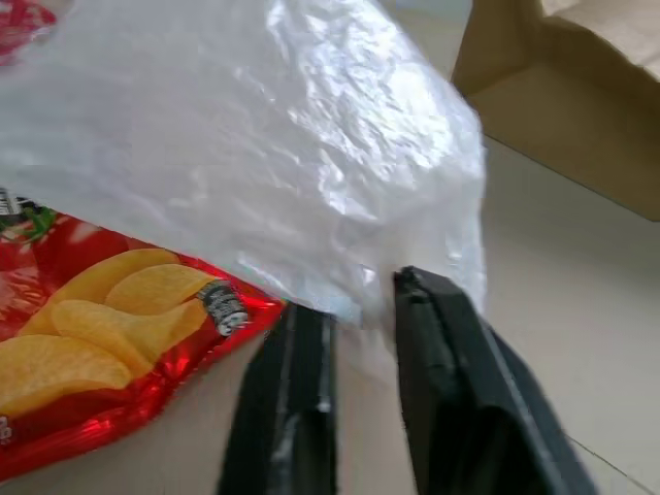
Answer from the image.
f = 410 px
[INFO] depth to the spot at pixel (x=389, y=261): 0.085 m
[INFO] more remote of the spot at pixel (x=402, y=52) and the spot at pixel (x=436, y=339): the spot at pixel (x=402, y=52)
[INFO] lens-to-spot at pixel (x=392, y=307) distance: 0.083 m
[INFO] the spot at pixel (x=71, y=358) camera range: 0.115 m
